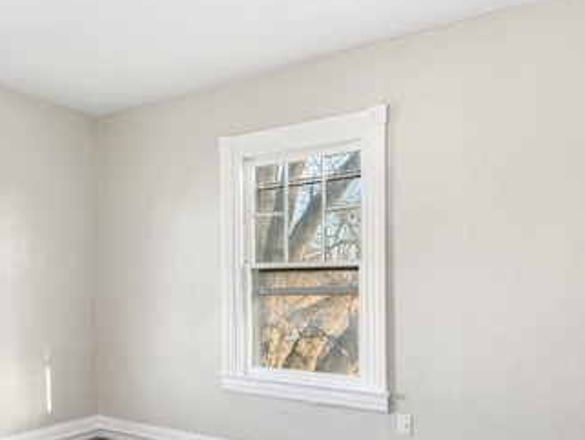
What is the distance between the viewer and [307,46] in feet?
11.7

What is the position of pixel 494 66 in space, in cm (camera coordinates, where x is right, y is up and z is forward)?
(100, 76, 326)

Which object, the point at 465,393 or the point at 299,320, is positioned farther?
the point at 299,320

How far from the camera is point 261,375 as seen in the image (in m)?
3.77

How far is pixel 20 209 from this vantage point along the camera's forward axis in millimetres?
3915

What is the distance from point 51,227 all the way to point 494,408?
10.2ft

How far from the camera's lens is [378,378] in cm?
335

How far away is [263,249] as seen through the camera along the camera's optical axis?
3945 millimetres

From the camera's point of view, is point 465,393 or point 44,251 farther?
point 44,251

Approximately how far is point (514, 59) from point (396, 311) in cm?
141

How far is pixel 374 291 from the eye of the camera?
3.43 meters

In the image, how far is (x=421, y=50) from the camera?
136 inches

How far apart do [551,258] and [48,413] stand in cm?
336

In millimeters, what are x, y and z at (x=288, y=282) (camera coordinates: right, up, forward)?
(-34, -410, 3842)

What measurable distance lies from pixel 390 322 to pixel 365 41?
1596mm

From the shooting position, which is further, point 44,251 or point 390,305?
point 44,251

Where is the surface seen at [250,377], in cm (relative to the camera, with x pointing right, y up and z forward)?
(-28, -103, 378)

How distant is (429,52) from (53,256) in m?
2.83

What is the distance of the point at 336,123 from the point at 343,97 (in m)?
0.16

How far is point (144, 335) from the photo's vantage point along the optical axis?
4.23 metres

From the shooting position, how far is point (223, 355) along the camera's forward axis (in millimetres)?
3886
